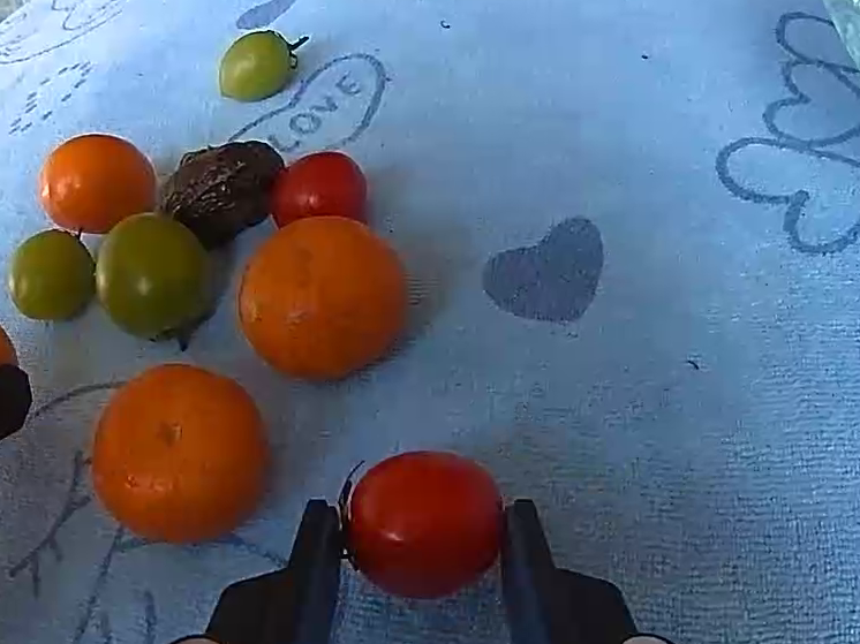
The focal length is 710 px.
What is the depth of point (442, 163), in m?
0.219
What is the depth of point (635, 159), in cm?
19.9
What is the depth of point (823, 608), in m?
0.109
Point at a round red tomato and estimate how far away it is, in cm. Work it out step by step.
Pixel: (424, 514)
Edges: (346, 525), (500, 525)
Size in pixels = 500 - 346 = 154 px
True size ≈ 2.6 cm
Depth = focal length * true size / size in pixels = 710 * 2.6 / 154 = 12.0 cm
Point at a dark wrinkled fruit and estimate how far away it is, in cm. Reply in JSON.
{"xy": [220, 191], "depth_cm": 19.2}
